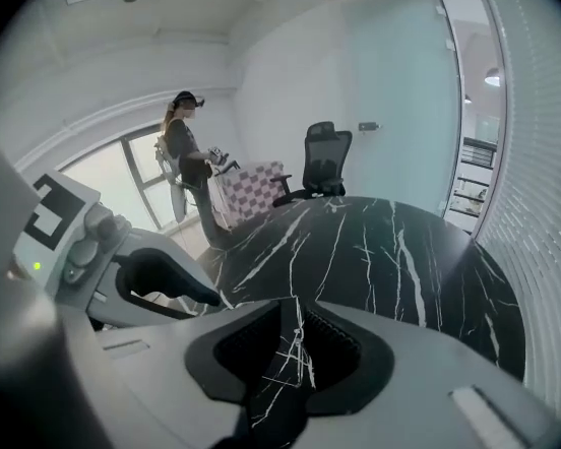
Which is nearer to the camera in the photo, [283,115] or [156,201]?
[283,115]

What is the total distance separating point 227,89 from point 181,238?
2.697 m

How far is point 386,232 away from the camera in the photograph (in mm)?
355

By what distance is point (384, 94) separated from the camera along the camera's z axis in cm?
93.0

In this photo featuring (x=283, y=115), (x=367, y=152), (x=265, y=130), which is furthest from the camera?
(x=265, y=130)

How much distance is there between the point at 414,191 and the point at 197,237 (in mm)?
2941

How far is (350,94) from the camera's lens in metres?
1.144

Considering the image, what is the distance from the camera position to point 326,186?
3.340 ft

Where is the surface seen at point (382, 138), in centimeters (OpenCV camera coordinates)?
(95.6, -83.1, 115.1)

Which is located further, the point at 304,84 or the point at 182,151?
the point at 304,84

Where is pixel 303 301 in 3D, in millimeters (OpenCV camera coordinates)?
(40, 140, 258)

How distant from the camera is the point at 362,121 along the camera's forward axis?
1.204 m

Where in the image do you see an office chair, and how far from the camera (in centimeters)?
(324, 158), 137.7 centimeters

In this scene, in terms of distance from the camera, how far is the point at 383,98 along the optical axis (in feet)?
3.123

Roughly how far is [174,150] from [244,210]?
876 mm

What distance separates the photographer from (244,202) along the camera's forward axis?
1429mm

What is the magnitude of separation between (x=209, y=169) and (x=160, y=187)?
1751 millimetres

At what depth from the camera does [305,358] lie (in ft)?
0.573
